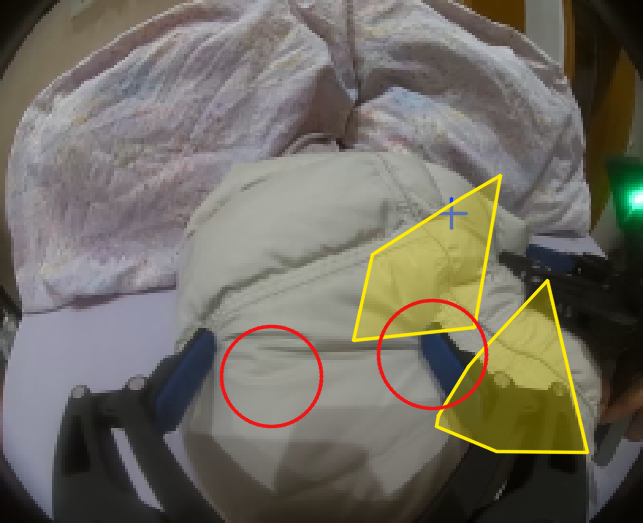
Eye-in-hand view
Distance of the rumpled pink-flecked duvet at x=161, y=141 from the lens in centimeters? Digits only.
17.1
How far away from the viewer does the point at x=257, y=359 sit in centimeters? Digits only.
10.6
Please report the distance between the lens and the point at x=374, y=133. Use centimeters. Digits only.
22.9
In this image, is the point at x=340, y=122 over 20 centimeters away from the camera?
yes
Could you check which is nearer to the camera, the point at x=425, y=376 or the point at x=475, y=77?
point at x=425, y=376
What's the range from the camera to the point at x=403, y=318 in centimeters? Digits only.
11.6
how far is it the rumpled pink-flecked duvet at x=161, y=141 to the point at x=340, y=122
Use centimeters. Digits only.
18.5
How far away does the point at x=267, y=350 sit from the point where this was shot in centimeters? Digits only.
10.8
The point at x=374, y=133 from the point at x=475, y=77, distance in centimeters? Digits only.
15.6
